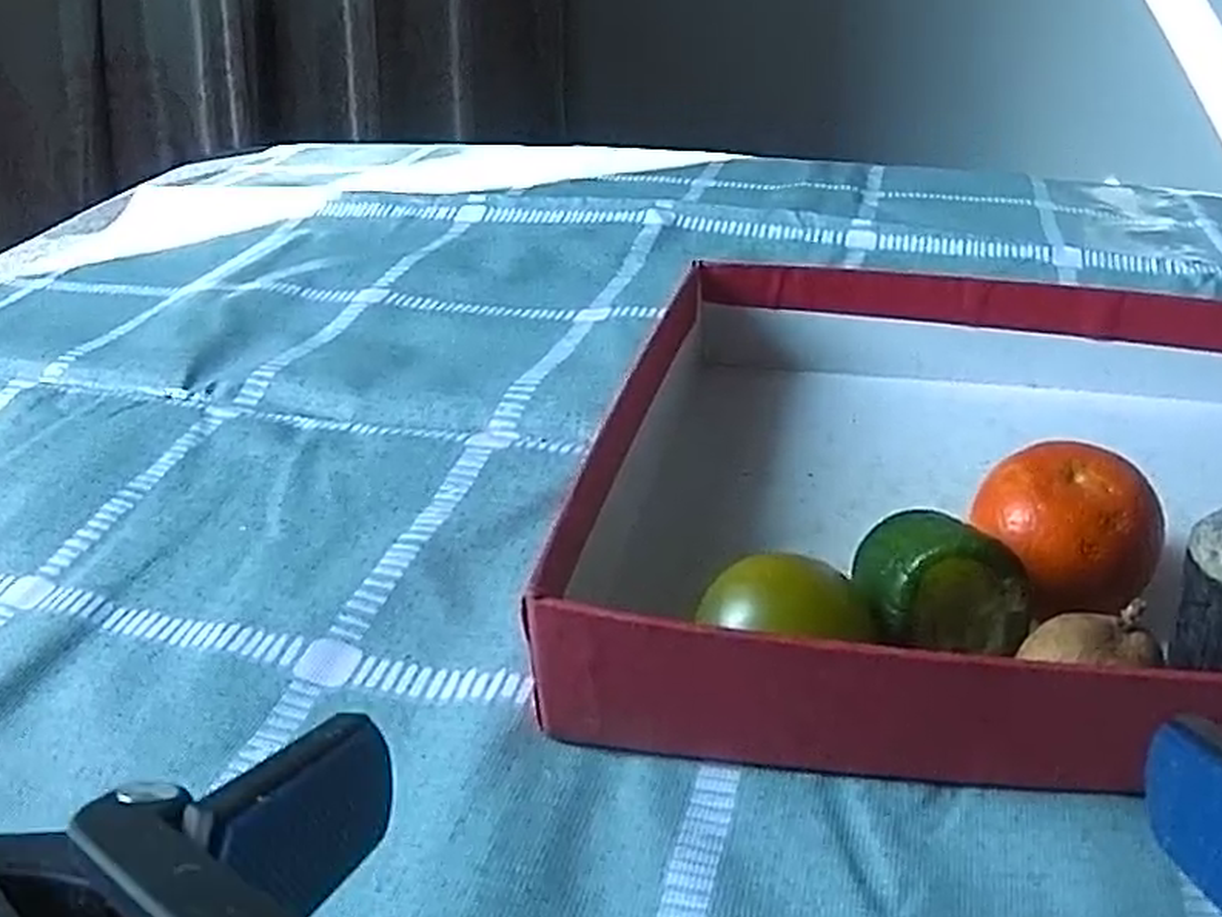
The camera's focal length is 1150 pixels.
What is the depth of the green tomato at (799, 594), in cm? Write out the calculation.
Real size ≈ 3.0 cm
Opposite edges: (711, 584), (867, 603)
Size in pixels = sqrt((867 - 711)^2 + (603 - 584)^2) = 157 px
Distance from the camera = focal length * real size / size in pixels = 1150 * 3.0 / 157 = 22.0 cm
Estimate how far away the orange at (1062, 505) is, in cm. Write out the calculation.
Real size ≈ 4.2 cm
Opposite edges: (1022, 450), (1130, 601)
Size in pixels = sqrt((1130 - 1022)^2 + (601 - 450)^2) = 186 px
Distance from the camera = focal length * real size / size in pixels = 1150 * 4.2 / 186 = 26.0 cm
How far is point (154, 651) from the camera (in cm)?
23.0
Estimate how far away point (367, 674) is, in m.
0.23
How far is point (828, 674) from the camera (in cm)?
19.8
